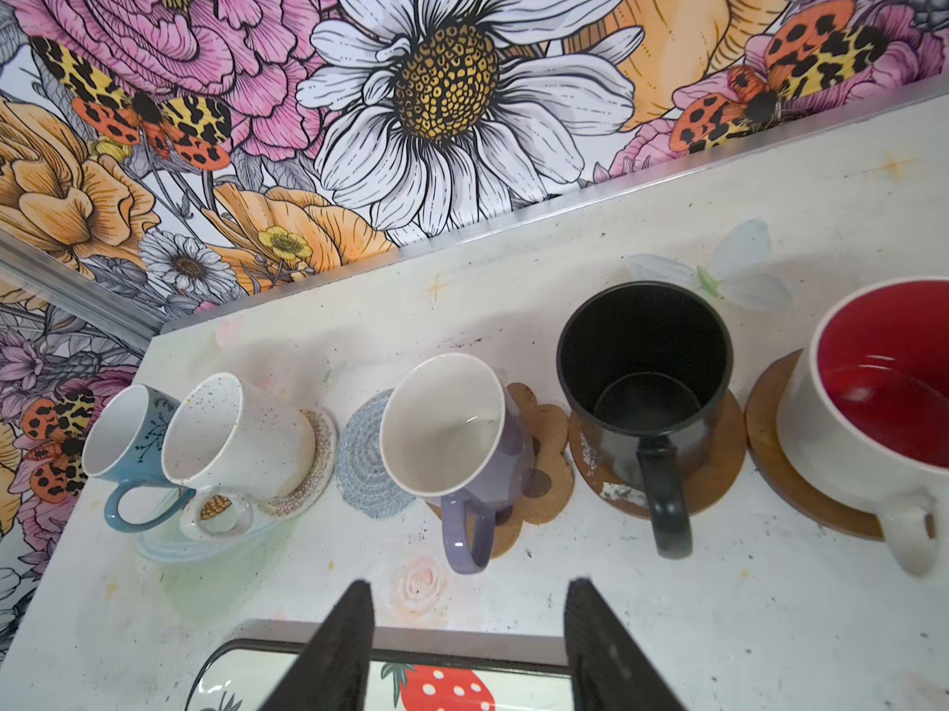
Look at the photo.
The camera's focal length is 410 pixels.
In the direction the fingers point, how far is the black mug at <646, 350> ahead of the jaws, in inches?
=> 6.9 in
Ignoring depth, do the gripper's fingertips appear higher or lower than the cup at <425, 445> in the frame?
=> lower
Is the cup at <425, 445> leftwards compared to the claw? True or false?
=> true
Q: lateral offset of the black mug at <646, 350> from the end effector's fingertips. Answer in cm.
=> 11.8 cm to the right
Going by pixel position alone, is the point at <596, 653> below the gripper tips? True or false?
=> true
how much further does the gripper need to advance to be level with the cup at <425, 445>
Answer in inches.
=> 7.3 in
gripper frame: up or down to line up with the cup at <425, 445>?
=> down
